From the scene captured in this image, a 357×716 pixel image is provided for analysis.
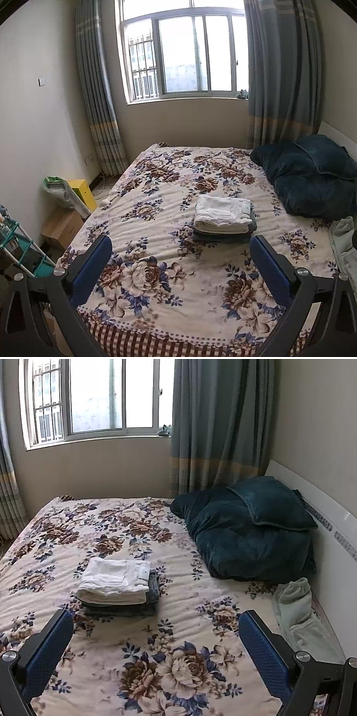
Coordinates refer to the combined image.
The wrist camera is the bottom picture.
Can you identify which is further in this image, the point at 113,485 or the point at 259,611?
the point at 113,485

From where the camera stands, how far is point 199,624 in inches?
33.74

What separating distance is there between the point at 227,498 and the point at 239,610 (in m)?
0.750

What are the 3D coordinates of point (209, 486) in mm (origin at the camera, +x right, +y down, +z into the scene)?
(290, -473, 1889)

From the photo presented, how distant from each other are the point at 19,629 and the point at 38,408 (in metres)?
2.233

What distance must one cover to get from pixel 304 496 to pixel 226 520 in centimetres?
66.9

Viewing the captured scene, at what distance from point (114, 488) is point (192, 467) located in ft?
2.574

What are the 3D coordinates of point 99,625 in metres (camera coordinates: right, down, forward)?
(-0.331, 0.371, 0.790)

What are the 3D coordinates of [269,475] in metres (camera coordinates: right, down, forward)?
(0.825, -0.563, 1.721)

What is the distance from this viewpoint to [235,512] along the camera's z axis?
1124mm

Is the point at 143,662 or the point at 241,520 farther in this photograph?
the point at 241,520

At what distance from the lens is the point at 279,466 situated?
155.5 centimetres

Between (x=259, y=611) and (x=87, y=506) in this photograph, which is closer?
(x=259, y=611)

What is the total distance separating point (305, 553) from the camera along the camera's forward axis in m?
0.997

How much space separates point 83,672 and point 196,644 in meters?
0.458

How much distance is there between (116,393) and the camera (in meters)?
1.600

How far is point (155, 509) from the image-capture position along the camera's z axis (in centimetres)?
162.1

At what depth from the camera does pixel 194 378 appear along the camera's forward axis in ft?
4.464

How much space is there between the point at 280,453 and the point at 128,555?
147.6 centimetres

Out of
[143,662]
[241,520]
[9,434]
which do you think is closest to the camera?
[143,662]

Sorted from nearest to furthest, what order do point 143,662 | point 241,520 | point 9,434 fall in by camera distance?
point 143,662
point 241,520
point 9,434

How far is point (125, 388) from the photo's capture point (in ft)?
5.098

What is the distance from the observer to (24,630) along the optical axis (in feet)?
2.241
